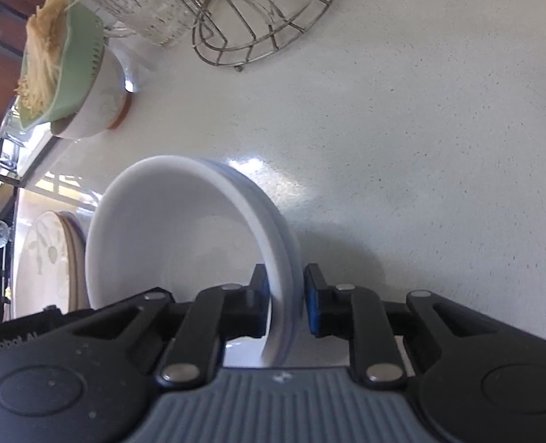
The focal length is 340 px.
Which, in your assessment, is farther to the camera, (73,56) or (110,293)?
(73,56)

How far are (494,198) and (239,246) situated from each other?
136 millimetres

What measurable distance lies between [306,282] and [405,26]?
0.192m

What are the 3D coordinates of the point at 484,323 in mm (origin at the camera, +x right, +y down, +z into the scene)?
(50, 26, 69)

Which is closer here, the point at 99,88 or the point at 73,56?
the point at 73,56

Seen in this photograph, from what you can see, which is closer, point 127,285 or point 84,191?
point 127,285

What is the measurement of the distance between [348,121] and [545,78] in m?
0.133

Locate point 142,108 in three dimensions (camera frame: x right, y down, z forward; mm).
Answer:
(-146, -123, 350)

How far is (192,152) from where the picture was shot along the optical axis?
0.936ft

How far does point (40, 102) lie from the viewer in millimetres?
299

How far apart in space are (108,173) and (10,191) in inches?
19.49

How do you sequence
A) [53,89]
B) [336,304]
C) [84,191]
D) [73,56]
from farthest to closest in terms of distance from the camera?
[84,191] → [53,89] → [73,56] → [336,304]

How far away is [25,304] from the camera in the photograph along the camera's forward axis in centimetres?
35.7

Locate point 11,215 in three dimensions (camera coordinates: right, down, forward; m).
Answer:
(-0.641, 0.005, 0.669)

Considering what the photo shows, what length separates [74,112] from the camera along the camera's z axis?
0.301 metres

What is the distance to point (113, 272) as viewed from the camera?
16.8 cm

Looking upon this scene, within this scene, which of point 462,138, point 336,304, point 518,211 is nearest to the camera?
point 336,304

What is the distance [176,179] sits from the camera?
147mm

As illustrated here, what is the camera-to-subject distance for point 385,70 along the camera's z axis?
8.02 inches

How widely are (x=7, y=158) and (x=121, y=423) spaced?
0.732 m

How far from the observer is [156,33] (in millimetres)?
330

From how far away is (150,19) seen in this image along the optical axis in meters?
0.311

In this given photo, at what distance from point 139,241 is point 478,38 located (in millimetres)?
240
